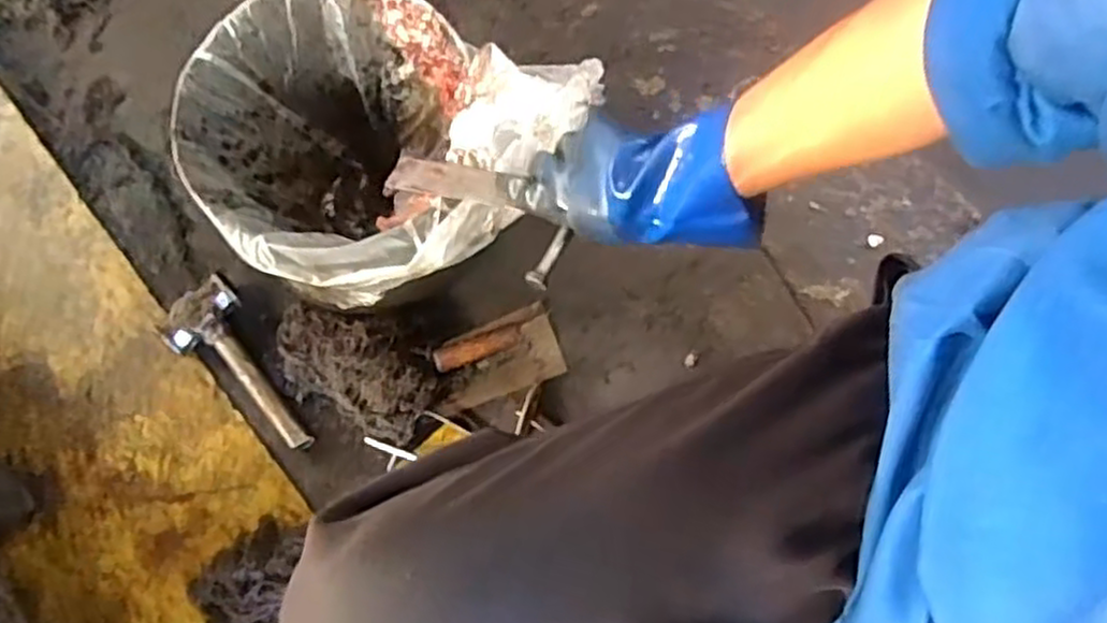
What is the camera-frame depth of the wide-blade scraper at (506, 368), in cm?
82.4
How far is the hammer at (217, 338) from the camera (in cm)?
83.8
